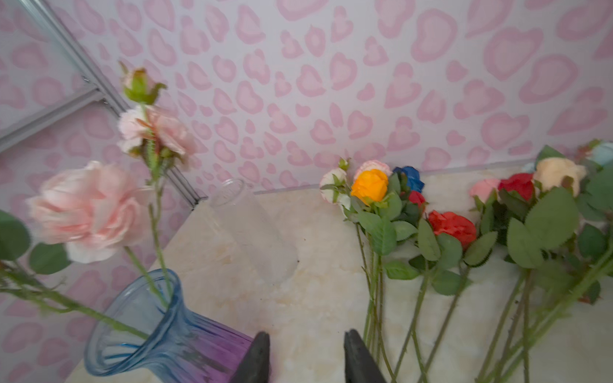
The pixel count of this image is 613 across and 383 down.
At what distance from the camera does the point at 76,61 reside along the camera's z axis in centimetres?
63.1

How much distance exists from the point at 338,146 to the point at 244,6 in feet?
1.056

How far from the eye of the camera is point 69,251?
179 millimetres

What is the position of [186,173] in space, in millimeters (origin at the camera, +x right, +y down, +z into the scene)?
(-412, -55, 844)

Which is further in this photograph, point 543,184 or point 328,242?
point 328,242

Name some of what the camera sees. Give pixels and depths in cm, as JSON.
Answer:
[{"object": "vase", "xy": [190, 349], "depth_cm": 25.6}]

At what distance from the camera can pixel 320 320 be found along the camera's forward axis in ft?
1.290

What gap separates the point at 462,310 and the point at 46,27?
1001mm

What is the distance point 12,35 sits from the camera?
55.1 centimetres

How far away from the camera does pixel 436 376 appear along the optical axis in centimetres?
28.9

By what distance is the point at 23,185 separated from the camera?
0.543 metres

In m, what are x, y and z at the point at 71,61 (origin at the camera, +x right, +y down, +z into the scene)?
(-0.594, -0.306, 0.632)

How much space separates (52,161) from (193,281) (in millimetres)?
434

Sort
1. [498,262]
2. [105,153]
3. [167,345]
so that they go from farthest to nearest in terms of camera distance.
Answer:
[105,153]
[498,262]
[167,345]

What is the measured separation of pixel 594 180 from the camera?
30.3cm

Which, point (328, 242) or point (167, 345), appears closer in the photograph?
point (167, 345)

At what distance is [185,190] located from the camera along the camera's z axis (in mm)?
867

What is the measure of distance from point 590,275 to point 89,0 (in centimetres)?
97.1
